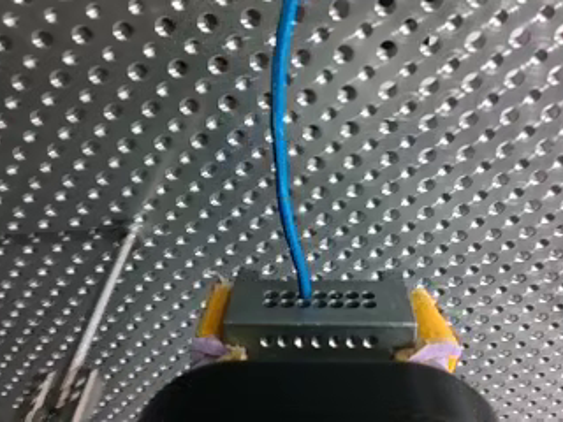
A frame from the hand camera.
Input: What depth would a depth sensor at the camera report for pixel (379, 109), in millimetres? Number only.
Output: 267
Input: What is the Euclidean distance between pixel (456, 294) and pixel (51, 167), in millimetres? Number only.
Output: 261
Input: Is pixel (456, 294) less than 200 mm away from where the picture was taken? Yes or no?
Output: no
